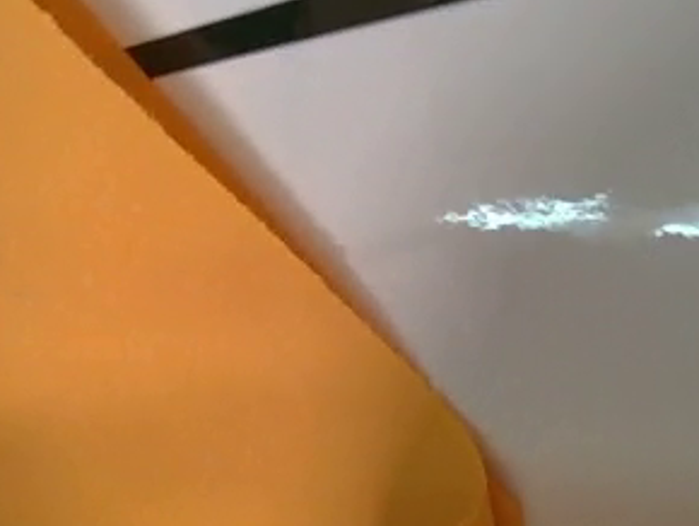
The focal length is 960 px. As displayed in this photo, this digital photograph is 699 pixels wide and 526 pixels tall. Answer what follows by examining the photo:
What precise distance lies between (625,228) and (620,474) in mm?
20

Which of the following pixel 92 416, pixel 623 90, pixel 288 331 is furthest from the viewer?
pixel 92 416

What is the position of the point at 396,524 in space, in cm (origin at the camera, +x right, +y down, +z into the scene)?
(0.4, 2.5, 8.9)

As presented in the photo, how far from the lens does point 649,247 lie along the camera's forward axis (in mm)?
70

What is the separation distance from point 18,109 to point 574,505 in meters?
0.08

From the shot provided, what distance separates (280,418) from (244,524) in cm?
1.6

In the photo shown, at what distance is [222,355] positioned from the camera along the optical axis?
10.0 centimetres

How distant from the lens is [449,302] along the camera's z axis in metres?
0.08

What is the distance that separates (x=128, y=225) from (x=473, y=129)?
4.4cm

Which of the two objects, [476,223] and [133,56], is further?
[133,56]

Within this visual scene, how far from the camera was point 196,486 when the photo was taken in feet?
0.35

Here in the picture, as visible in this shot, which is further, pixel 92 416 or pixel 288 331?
pixel 92 416

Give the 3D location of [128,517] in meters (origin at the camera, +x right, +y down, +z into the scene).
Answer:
(-0.028, 0.032, 0.118)

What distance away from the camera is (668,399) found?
0.07 m

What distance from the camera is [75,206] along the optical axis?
0.11 m

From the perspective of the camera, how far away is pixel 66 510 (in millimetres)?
126

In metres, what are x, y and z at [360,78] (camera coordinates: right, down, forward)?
(0.001, -0.016, 0.085)

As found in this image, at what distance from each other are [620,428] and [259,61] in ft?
0.16

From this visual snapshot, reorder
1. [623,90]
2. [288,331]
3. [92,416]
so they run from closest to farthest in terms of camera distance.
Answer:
1. [623,90]
2. [288,331]
3. [92,416]

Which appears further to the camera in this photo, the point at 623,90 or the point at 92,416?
the point at 92,416

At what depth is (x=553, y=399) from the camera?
78 mm

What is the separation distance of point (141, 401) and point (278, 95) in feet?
0.14

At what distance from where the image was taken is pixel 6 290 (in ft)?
0.40
